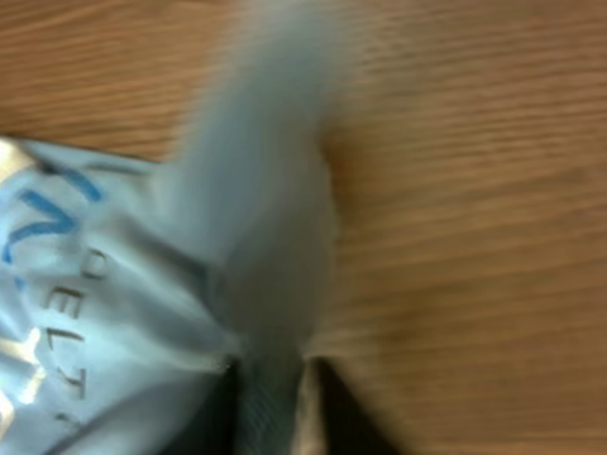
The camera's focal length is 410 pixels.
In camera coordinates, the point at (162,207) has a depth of 16.5 centimeters.
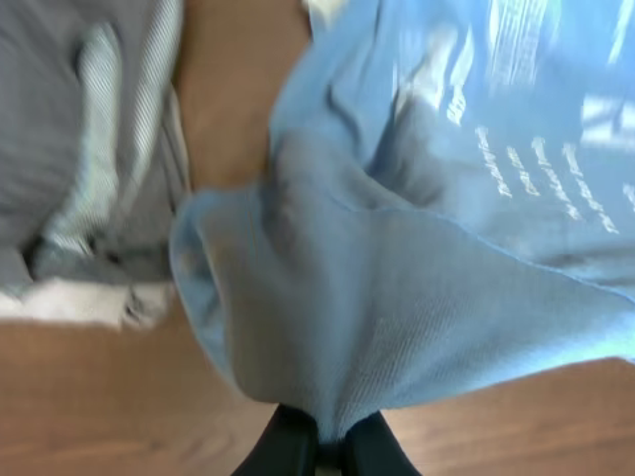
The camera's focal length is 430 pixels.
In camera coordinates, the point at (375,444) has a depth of 6.2 centimeters.
